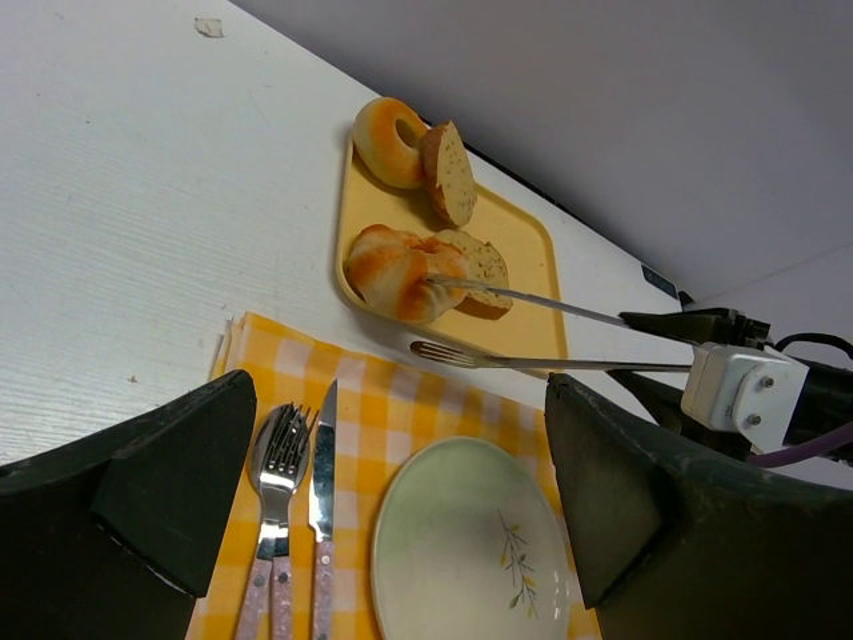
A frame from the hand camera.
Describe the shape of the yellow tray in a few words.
Rectangular with rounded corners
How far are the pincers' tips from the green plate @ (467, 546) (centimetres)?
About 32.4 cm straight-line.
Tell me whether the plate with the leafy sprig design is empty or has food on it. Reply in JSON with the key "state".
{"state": "empty"}
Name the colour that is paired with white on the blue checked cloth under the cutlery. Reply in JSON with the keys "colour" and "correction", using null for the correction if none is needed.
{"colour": "yellow", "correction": "The checked cloth is yellow and white, not blue."}
